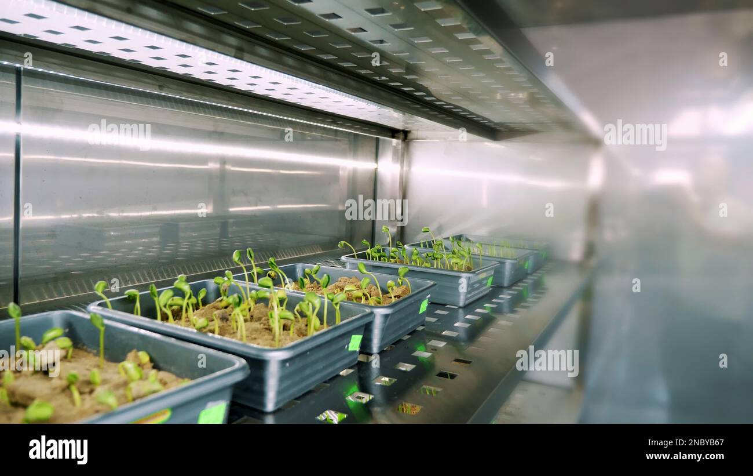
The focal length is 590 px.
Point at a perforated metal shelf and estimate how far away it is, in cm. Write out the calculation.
Pixel: (443, 362)
Opposite edges: (232, 422), (587, 280)
Span in pixels = √((587 - 232)² + (422 - 280)²) = 382 px
Physical span ≈ 90.0 cm
Distance = focal length × physical span / span in pixels = 590 × 90.0 / 382 = 139.0 cm
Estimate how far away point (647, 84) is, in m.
1.51
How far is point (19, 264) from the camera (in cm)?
147.1
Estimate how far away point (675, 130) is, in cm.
159.4
